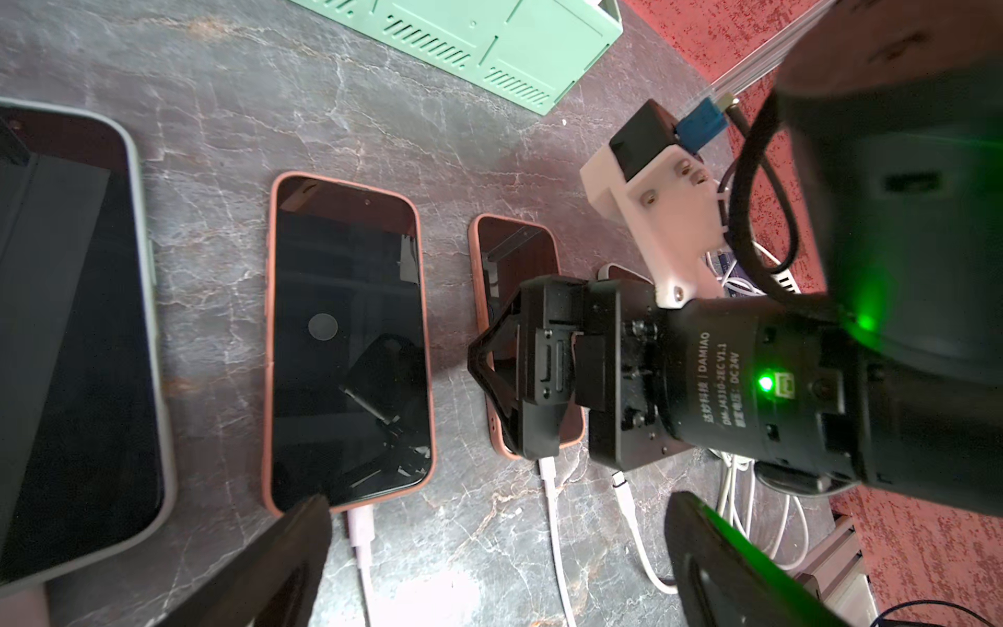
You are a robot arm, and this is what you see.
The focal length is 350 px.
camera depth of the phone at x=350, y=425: 16.2 centimetres.
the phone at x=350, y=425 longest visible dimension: 15.0 centimetres.
